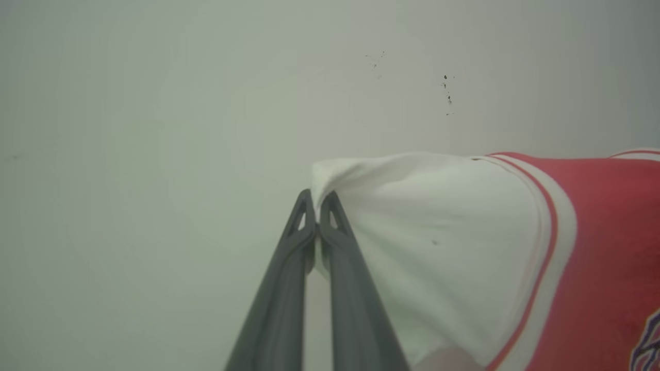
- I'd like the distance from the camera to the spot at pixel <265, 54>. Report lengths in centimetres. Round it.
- 37 centimetres.
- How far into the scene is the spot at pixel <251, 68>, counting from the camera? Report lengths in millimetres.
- 368 millimetres.
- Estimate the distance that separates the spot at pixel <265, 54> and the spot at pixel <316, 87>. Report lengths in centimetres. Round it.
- 9 centimetres.
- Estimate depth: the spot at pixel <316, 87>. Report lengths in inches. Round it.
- 15 inches.
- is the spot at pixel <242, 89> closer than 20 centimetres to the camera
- No.
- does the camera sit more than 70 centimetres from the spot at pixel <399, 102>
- No.
